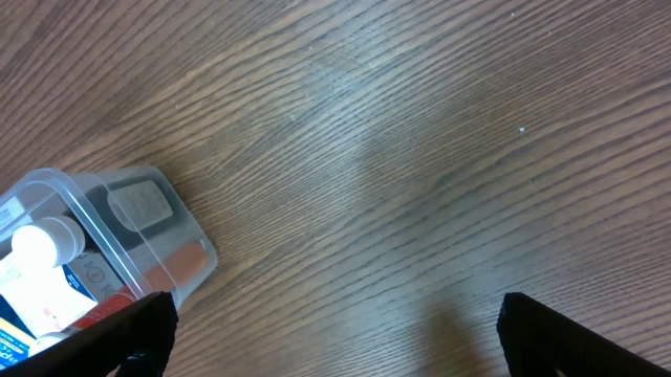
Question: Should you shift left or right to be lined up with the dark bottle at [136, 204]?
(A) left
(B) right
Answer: (A) left

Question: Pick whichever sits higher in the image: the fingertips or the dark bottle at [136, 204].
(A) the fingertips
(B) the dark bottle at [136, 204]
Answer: (B) the dark bottle at [136, 204]

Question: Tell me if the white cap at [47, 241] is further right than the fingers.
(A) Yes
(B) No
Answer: (B) No

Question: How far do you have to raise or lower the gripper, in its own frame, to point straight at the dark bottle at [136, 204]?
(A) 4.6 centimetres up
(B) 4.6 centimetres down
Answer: (B) 4.6 centimetres down

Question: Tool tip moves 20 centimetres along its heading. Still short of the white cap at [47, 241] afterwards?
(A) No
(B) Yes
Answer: (A) No

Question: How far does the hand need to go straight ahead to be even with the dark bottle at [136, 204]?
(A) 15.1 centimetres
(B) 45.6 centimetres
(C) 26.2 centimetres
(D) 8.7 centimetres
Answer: (A) 15.1 centimetres

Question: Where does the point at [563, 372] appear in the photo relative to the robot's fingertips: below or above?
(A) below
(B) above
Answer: (A) below

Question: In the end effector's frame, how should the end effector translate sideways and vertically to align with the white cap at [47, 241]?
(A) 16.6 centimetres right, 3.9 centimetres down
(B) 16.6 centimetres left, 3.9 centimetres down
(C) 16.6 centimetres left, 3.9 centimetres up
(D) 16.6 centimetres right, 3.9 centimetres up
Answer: (B) 16.6 centimetres left, 3.9 centimetres down

